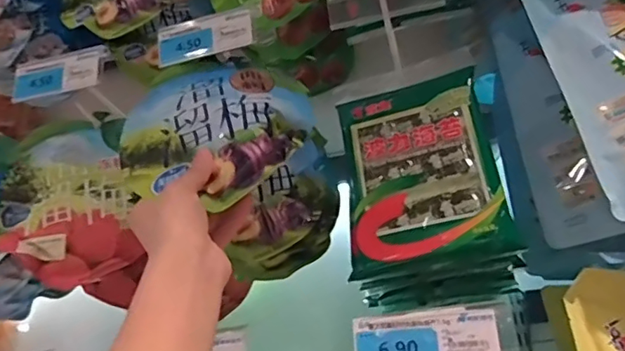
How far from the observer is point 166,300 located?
0.269 metres

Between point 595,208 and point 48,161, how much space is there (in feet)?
1.730

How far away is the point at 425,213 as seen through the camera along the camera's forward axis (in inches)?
18.54

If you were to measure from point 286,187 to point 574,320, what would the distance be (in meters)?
0.278

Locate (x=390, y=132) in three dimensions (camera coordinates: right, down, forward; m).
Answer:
(0.076, -0.042, 0.519)

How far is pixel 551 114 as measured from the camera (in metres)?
0.509

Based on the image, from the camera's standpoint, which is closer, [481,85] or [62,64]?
[62,64]

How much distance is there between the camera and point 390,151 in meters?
0.510

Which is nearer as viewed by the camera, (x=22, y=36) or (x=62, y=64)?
(x=62, y=64)

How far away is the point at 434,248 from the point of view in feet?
1.510

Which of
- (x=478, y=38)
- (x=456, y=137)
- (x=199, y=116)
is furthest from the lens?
(x=478, y=38)

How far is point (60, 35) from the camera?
0.739 meters

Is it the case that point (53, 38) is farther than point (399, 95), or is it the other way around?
point (53, 38)

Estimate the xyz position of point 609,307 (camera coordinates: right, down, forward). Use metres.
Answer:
(0.232, 0.103, 0.420)

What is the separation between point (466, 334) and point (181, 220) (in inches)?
7.89

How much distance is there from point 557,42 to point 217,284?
0.348 meters

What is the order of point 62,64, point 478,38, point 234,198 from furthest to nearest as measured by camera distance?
point 478,38, point 62,64, point 234,198

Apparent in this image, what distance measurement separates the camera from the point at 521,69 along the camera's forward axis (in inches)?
21.38

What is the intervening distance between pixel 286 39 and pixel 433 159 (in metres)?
0.317

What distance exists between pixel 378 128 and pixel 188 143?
0.193m

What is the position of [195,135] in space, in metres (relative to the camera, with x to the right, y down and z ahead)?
(-0.094, -0.033, 0.431)

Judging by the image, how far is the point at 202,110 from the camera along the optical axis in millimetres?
441

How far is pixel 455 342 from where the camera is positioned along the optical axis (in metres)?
0.358
